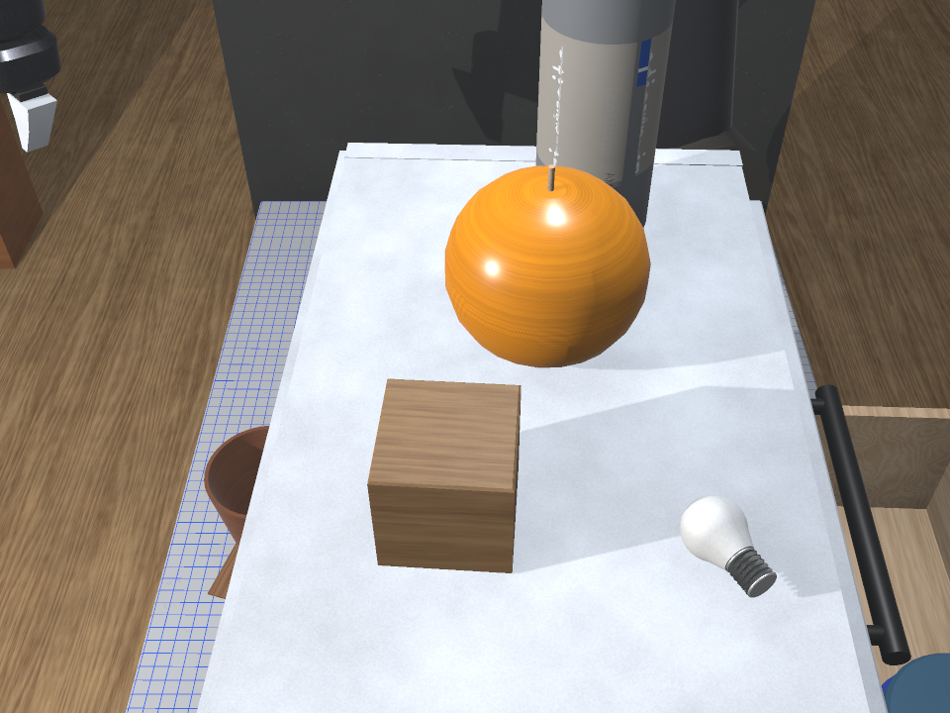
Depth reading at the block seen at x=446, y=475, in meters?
0.324m
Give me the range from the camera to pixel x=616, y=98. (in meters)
0.415m
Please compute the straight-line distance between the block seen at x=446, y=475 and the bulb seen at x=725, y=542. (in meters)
0.096m
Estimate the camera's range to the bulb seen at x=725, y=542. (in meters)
0.339m
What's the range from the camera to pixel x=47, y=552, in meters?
1.612m
